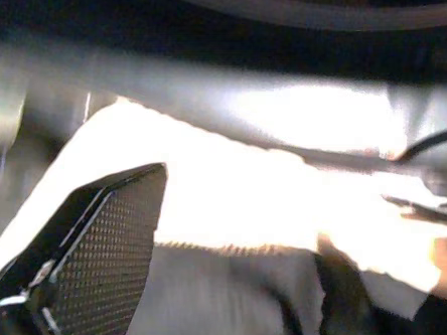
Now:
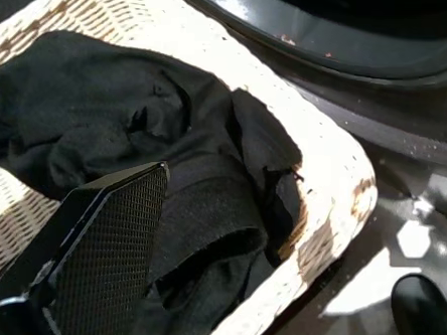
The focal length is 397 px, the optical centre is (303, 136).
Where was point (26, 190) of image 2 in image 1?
out of view
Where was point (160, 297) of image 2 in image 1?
out of view
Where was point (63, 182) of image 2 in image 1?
out of view
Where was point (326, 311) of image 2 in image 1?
out of view
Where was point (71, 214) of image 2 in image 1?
on the gripper
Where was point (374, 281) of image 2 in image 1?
out of view
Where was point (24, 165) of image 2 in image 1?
out of view
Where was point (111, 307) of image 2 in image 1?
on the gripper
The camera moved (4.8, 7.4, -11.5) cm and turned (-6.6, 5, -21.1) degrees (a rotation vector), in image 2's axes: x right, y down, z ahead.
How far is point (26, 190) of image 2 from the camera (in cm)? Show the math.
In image 1: out of view, so can't triangulate
Estimated depth ≈ 33.0 cm
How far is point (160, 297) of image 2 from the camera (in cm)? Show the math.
In image 1: out of view, so can't triangulate
Estimated depth ≈ 21.7 cm
